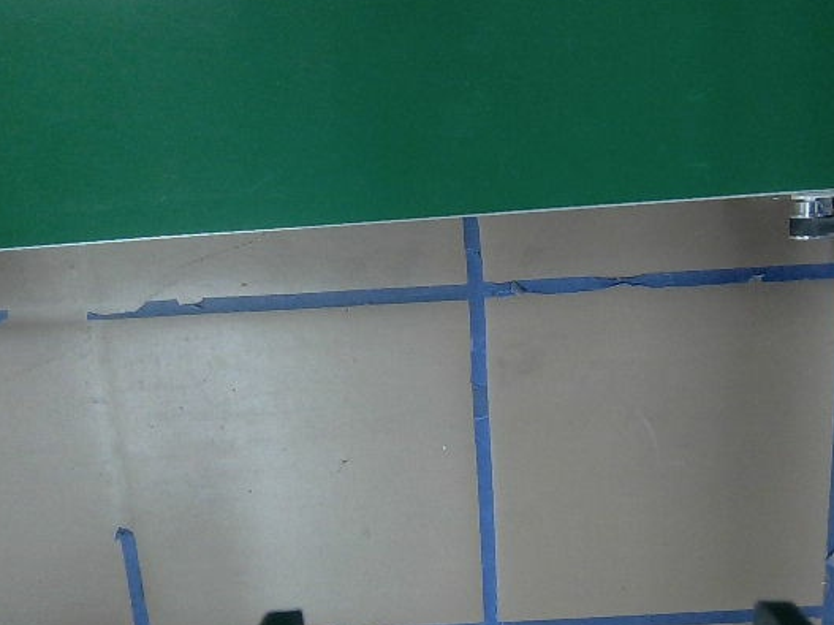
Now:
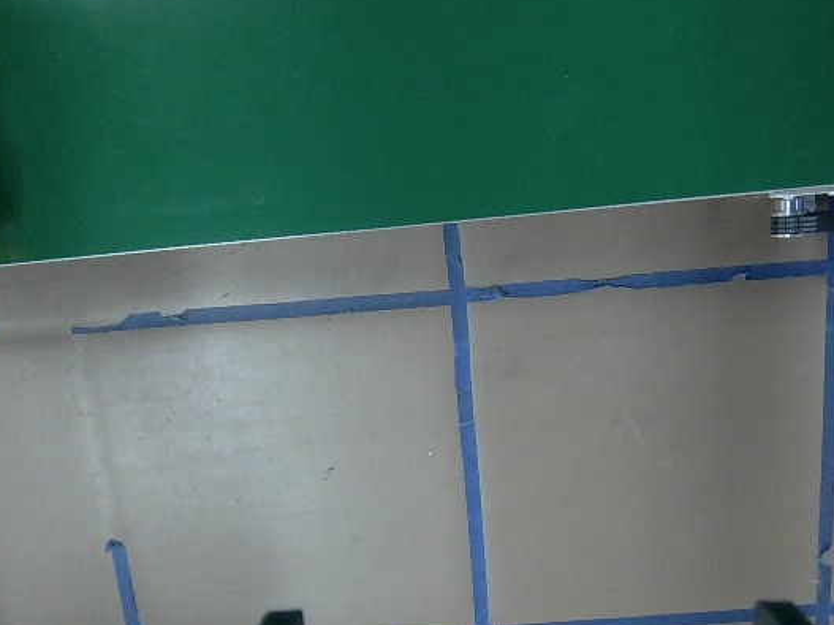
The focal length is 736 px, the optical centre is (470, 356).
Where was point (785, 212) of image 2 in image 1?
[804, 214]
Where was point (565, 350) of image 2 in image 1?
[581, 347]
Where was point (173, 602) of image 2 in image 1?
[181, 592]
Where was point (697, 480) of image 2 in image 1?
[708, 479]
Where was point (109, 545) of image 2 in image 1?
[119, 533]
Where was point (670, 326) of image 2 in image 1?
[685, 326]
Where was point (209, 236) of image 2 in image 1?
[234, 223]
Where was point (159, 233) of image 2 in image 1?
[184, 219]
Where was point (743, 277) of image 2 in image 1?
[759, 279]
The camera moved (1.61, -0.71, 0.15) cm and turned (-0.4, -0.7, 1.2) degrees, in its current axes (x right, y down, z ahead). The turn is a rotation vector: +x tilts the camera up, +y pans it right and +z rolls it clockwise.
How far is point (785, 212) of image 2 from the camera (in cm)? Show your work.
In image 1: (804, 214)
Lens distortion: small
Corrected for the turn = (804, 214) rotated by (0.4, 0.7, -1.2) degrees = (812, 201)
Disparity in x = 812 - 785 = 27 px
Pixels from centre = 812 - 470 = 342 px
Depth = (focal length * move right - pixels from centre * move ahead) / disparity = (736 * 1.61 - 342 * 0.15) / 27 = (1184.96 - 51.3) / 27 = 1133.66 / 27 = 42.0 cm
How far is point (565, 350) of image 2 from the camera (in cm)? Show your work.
In image 1: (581, 347)
Lens distortion: small
Corrected for the turn = (581, 347) rotated by (0.4, 0.7, -1.2) degrees = (590, 339)
Disparity in x = 590 - 565 = 25 px
Pixels from centre = 590 - 470 = 120 px
Depth = (focal length * move right - pixels from centre * move ahead) / disparity = (736 * 1.61 - 120 * 0.15) / 25 = (1184.96 - 18) / 25 = 1166.96 / 25 = 46.7 cm
